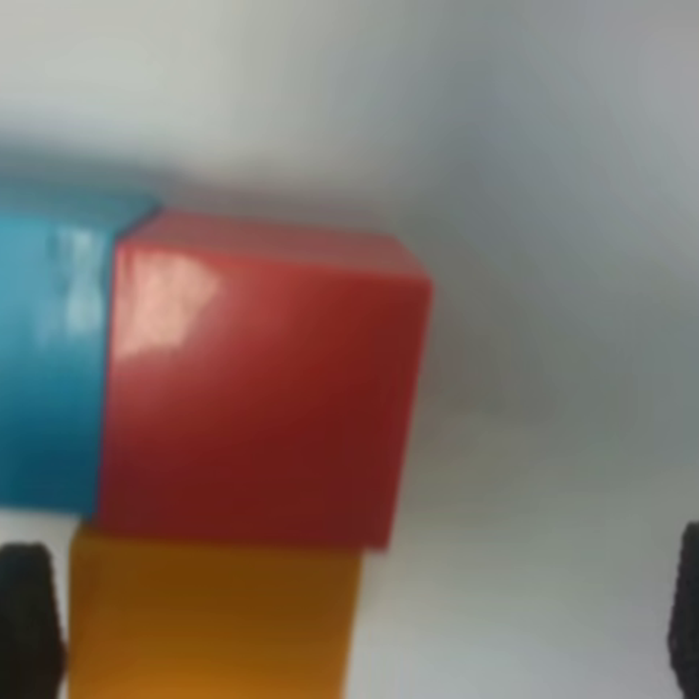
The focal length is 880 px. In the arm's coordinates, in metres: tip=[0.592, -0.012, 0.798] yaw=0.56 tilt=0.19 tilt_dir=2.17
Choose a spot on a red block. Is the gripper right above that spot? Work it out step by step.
Red block: at (259, 380)
Going straight down, the gripper lands at: (344, 555)
Gap right in the image ~ -0.012 m
Gap up in the image ~ 0.026 m
Image right, in the arm's axes = (cos(yaw), sin(yaw)) = (cos(0.56), sin(0.56)) = (0.847, 0.531)
Image up, in the arm's axes = (-sin(yaw), cos(yaw)) = (-0.531, 0.847)
Move = gap right * image right + gap up * image up = -0.012 * (0.847, 0.531) + 0.026 * (-0.531, 0.847) = (-0.024, 0.016) m
Target = tip + move = (0.592, -0.012) + (-0.024, 0.016) = (0.568, 0.004) m
Distance to move = sqrt((-0.024)**2 + 0.016**2) = 0.029 m
Lined up (within 0.02 m)? 0.029 >= 0.02, so no
